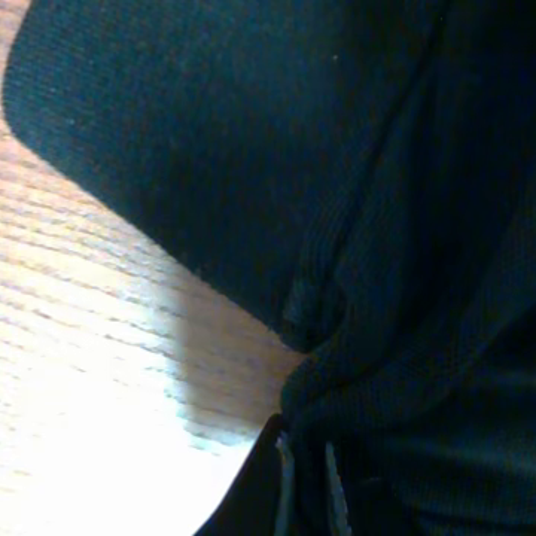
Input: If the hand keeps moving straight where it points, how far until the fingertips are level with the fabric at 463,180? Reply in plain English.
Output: Depth-wise, along the approach, the fabric at 463,180 lies in front of the fingers by 0.017 m.
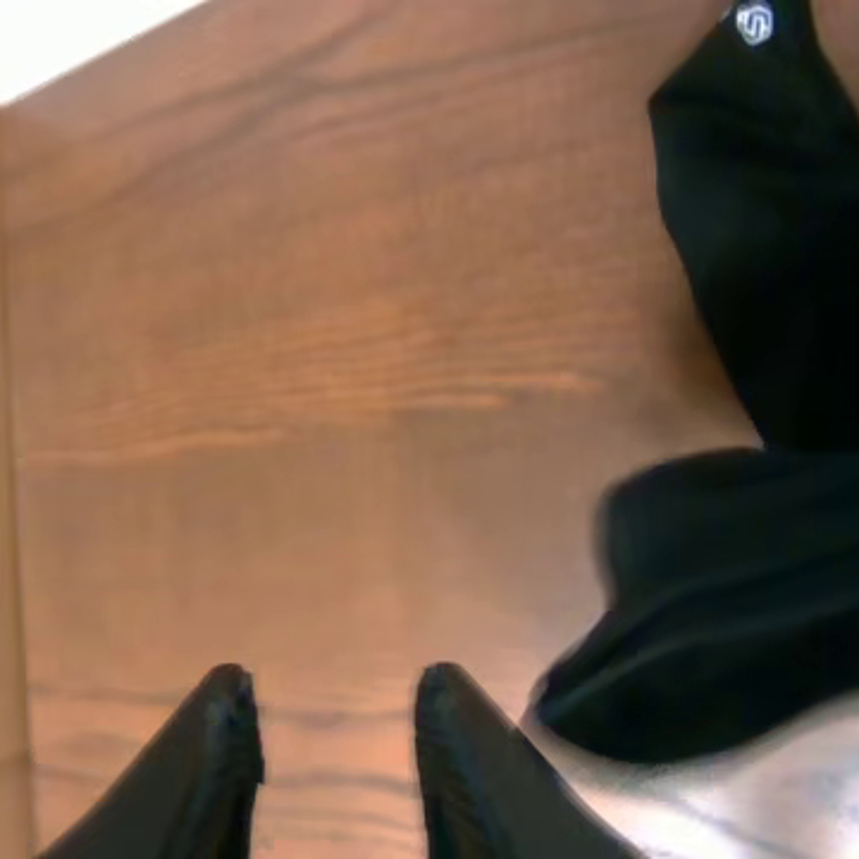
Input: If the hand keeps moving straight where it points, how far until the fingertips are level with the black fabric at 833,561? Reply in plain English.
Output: Depth-wise, along the approach, the black fabric at 833,561 lies in front of the fingers by 0.233 m.
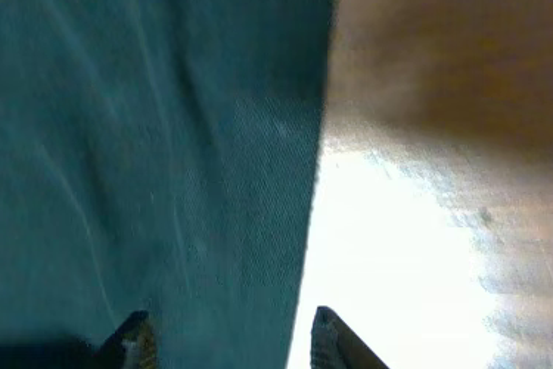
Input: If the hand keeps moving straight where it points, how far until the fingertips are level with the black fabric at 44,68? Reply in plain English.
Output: Depth-wise, along the approach, the black fabric at 44,68 lies in front of the fingers by 0.110 m.
